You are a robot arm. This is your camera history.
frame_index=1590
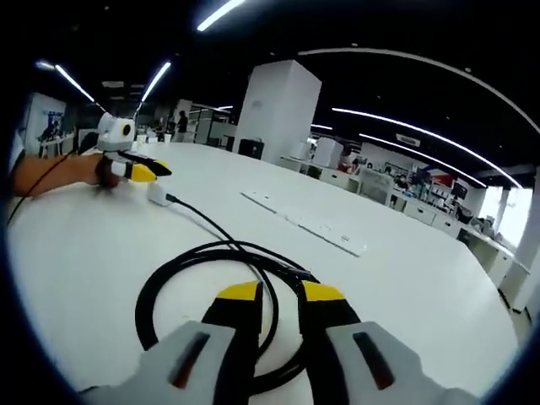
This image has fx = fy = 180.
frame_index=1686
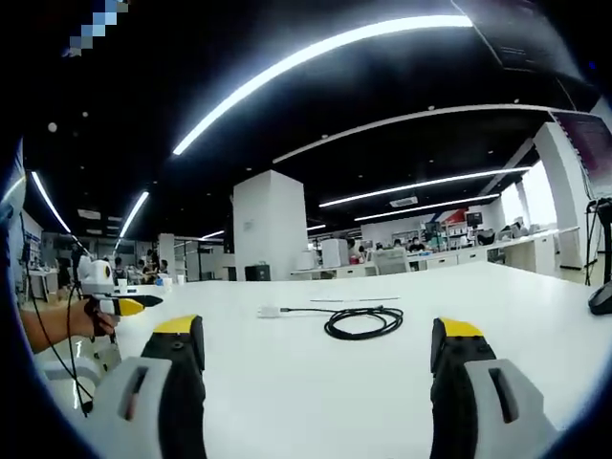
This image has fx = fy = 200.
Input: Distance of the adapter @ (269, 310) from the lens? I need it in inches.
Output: 18.6 in
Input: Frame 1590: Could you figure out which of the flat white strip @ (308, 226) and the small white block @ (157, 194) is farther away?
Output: The flat white strip
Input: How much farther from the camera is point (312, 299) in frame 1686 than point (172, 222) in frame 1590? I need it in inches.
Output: 18.6 in
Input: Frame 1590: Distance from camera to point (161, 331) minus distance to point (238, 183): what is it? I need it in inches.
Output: -17.3 in
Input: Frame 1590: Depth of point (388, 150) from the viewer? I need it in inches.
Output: 197.6 in
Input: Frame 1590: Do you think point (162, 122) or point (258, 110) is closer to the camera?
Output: Point (258, 110)
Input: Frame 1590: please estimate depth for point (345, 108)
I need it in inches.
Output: 168.5 in
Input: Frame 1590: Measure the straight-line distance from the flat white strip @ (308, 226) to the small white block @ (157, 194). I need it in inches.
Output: 11.2 in
